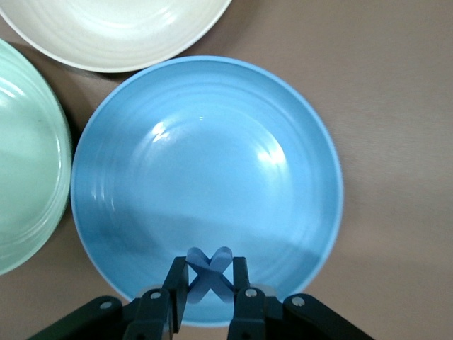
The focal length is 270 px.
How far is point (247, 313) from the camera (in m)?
0.100
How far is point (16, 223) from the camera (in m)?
0.231
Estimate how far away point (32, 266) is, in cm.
24.3
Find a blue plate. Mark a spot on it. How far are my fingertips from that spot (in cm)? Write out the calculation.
Where the fingertips would meet: at (209, 270), depth ≈ 16.4 cm
Blue plate: at (205, 154), depth ≈ 21.8 cm
Forward = object depth - fingertip depth = 21.8 - 16.4 = 5.4 cm
Right of the fingertips ≈ -0.7 cm
Down from the fingertips ≈ -7.3 cm
Straight-line distance = sqrt(forward^2 + right^2 + down^2) = sqrt(5.4^2 + (-0.7)^2 + (-7.3)^2) = 9.1 cm
